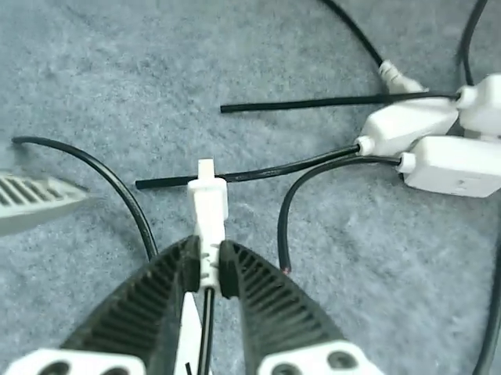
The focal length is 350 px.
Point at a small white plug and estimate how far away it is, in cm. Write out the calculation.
Location: (456, 166)
Edges: (447, 194), (454, 136)
Size in pixels = √((454 - 447)² + (194 - 136)²) = 58 px
Physical size ≈ 3.4 cm
Distance = focal length · physical size / size in pixels = 350 · 3.4 / 58 = 20.5 cm
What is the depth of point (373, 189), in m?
0.228
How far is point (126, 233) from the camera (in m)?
0.210
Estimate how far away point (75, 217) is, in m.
0.212
